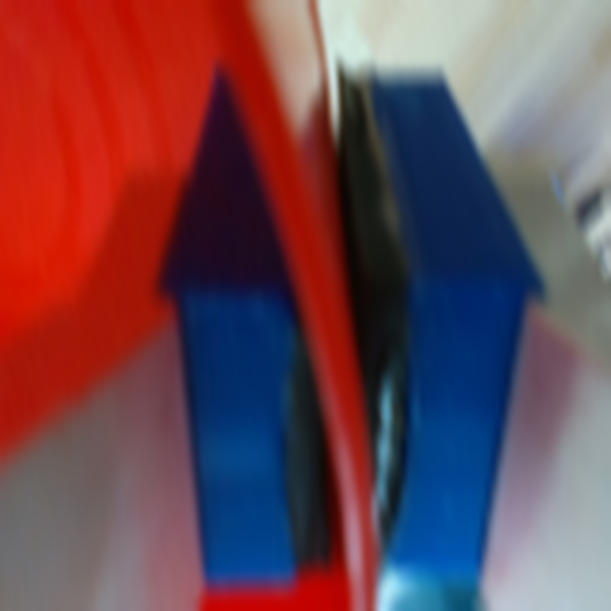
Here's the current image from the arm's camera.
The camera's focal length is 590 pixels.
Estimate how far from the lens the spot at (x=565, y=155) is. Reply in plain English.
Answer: Along the camera's viewing axis, the spot at (x=565, y=155) is 64.4 centimeters out.
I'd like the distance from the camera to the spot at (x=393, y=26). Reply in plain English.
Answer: The spot at (x=393, y=26) is at a depth of 58.3 centimeters.
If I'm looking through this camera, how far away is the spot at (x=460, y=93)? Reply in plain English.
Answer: The image puts the spot at (x=460, y=93) at a depth of 60.8 centimeters.
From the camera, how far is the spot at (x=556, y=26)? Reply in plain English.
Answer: The distance from the camera to the spot at (x=556, y=26) is 58.2 centimeters.
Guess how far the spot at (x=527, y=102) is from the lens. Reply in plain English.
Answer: The camera sees the spot at (x=527, y=102) at a depth of 61.7 centimeters.
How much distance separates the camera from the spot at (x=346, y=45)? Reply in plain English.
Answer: The distance between the lens and the spot at (x=346, y=45) is 58.8 centimeters.
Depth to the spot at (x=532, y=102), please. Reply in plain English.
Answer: The spot at (x=532, y=102) lies at roughly 61.6 centimeters from the camera.
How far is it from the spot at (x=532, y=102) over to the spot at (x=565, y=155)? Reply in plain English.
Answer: The Euclidean distance from the spot at (x=532, y=102) to the spot at (x=565, y=155) measures 6.5 centimeters.
